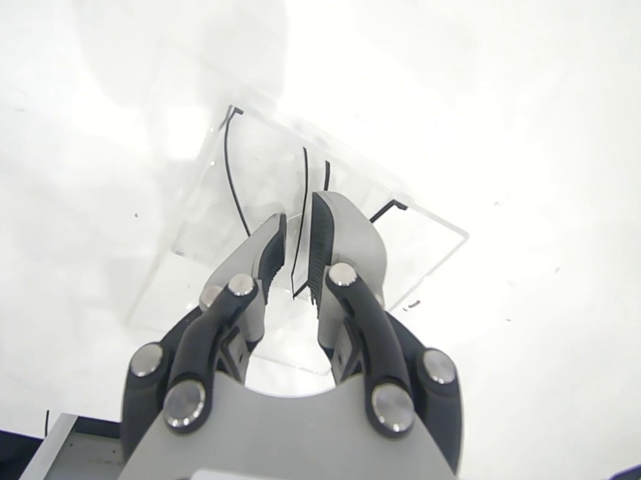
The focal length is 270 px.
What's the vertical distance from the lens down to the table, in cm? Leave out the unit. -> 11.7
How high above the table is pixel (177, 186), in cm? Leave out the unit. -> 0.0
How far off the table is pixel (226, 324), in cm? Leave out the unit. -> 6.6
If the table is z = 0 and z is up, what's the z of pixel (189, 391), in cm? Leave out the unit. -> 8.4
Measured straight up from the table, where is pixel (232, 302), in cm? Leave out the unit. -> 5.9
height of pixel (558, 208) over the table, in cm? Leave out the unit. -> 0.0
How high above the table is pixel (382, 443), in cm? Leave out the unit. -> 9.4
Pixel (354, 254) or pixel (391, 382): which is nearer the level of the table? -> pixel (354, 254)
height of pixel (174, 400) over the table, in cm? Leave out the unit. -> 8.5
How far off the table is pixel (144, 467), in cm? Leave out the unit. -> 9.4
